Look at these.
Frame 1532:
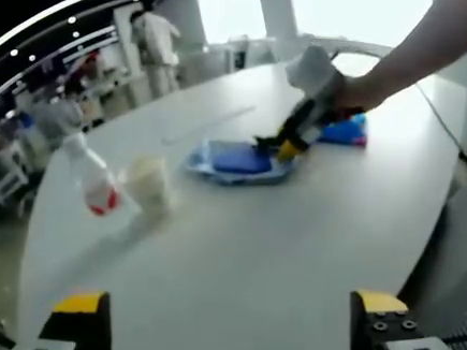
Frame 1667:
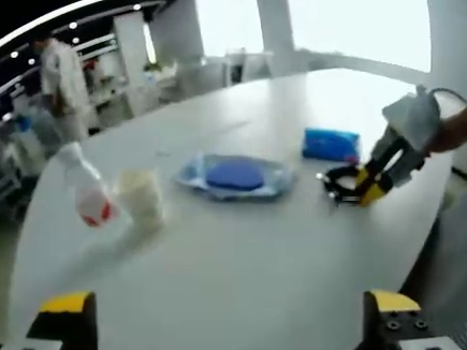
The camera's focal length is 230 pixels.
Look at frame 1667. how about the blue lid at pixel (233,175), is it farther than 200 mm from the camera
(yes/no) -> Yes
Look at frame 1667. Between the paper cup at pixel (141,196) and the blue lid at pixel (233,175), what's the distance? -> Just about 179 mm.
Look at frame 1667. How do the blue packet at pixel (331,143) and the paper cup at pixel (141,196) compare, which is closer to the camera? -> Going with the paper cup.
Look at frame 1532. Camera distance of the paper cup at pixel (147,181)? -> Approximately 309 mm.
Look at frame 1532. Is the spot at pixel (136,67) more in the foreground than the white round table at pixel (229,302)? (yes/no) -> No
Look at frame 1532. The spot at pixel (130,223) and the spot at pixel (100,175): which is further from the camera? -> the spot at pixel (130,223)
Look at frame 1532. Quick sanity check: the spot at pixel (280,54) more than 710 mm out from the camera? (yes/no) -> Yes
